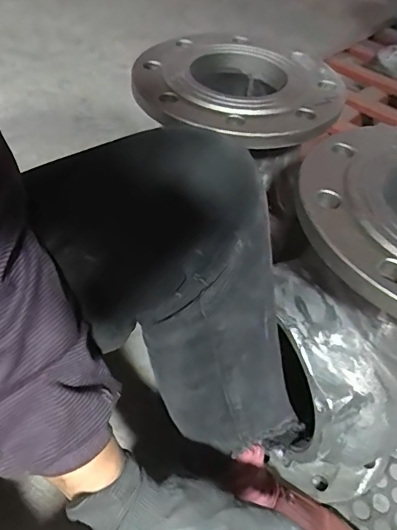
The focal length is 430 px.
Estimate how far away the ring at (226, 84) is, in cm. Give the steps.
Endpoints: (135, 61), (338, 118)
Physical size ≈ 21.6 cm
Size in the image = √((338 - 135)² + (118 - 61)²) = 211 px
Distance from the camera = focal length · physical size / size in the image = 430 · 21.6 / 211 = 44.0 cm
